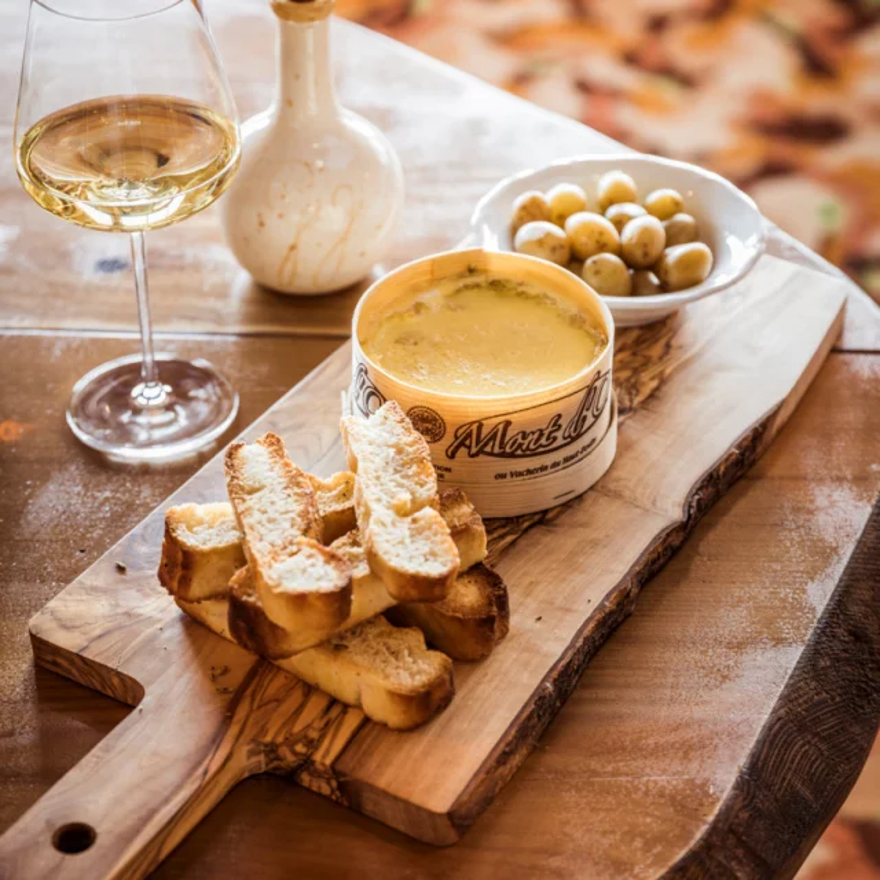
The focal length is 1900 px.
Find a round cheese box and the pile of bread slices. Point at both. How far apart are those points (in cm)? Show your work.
Round cheese box: at (492, 373), depth ~ 83.9 cm
Pile of bread slices: at (344, 569), depth ~ 71.3 cm
Difference in the image plane ~ 9.8 cm
Depth difference = 83.9 - 71.3 = 12.6 cm
Straight-line distance = sqrt(difference in the image plane**2 + depth difference**2) = sqrt(9.8**2 + 12.6**2) = 16.0 cm
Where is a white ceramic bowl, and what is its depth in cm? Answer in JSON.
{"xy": [648, 172], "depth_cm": 101.4}
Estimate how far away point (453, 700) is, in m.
0.739
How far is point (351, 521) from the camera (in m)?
0.769
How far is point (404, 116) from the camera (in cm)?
118.6
